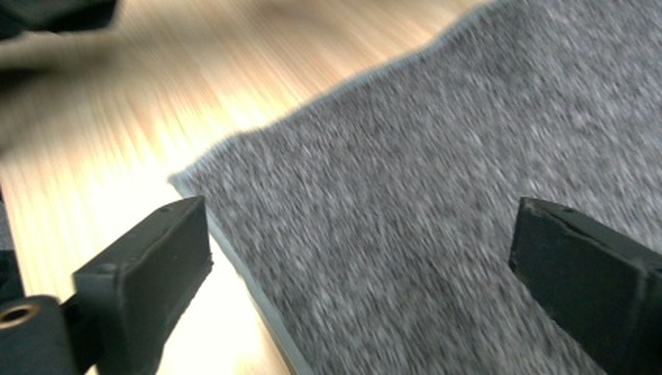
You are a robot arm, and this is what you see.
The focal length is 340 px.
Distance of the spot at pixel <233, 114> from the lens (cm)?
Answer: roughly 16.5 cm
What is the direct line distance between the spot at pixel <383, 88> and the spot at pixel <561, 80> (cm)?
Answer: roughly 8.4 cm
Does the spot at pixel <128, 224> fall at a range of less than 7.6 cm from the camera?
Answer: no
